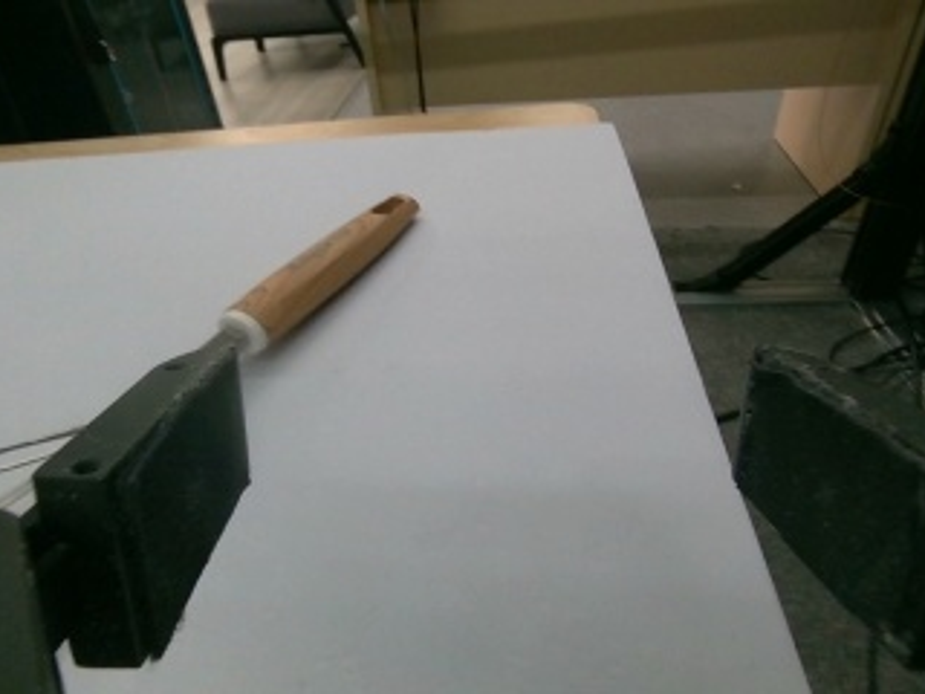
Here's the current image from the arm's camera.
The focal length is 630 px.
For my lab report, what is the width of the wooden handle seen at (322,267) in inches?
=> 0.8
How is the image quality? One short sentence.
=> The image is dim and slightly blurry.
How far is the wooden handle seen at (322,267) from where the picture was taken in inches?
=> 9.7
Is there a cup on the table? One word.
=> No
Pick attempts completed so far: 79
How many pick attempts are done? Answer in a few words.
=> 79 pick attempts
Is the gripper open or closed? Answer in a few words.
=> It is open.
